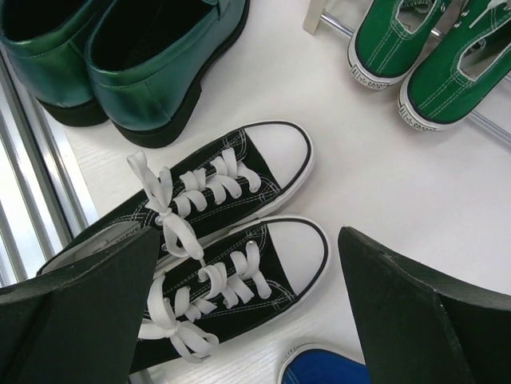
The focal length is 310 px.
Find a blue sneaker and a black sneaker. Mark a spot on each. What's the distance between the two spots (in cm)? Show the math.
Blue sneaker: at (311, 363), depth ≈ 25.4 cm
Black sneaker: at (233, 182), depth ≈ 25.8 cm
Difference across the image ≈ 16.2 cm
Depth difference = 25.8 − 25.4 = 0.4 cm
Total distance = √(difference across the image² + depth difference²) = √(16.2² + 0.4²) = 16.2 cm
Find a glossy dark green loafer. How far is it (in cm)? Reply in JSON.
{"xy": [155, 99], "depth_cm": 26.3}
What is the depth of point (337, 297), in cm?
30.3
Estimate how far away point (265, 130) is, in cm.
29.7
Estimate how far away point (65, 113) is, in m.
0.29
